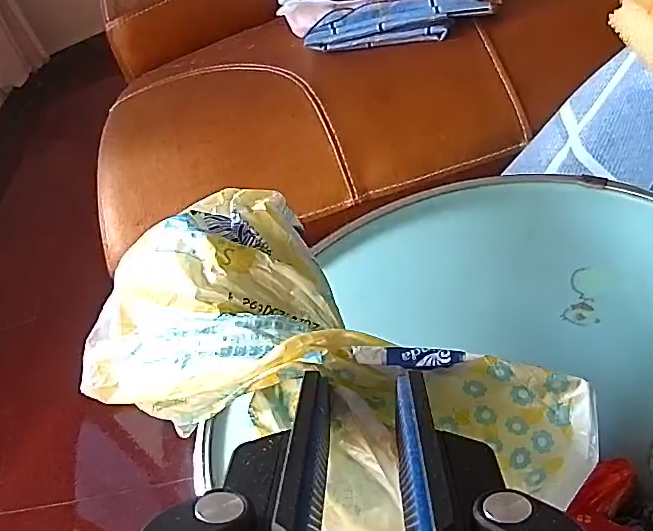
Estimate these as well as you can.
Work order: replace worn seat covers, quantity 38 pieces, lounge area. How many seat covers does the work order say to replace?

The work order says to replace 38 pieces.

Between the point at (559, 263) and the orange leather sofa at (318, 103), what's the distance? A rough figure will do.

625 mm

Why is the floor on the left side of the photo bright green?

The floor isn't green; it is dark red.

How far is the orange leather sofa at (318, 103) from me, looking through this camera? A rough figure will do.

848 mm

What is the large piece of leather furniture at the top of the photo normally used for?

Sitting on

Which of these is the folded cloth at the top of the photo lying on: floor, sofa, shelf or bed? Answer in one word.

Sofa

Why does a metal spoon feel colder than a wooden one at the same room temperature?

Metal conducts heat away from your hand faster than wood does.

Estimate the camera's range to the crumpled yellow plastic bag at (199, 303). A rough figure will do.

150 mm

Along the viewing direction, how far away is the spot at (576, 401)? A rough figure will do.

117 mm

